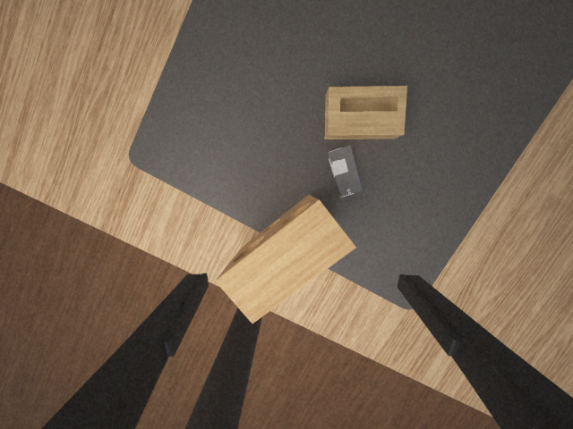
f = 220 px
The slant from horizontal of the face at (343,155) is 0°.
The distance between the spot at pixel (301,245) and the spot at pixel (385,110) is 0.173 m.
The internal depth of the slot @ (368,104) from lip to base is 0.018 m.
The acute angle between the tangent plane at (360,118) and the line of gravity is 90°.
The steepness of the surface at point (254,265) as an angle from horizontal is 0°.
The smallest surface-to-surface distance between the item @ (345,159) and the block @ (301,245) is 0.024 m.
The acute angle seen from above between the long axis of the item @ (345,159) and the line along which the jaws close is 72°.
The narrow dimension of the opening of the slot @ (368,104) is 0.013 m.
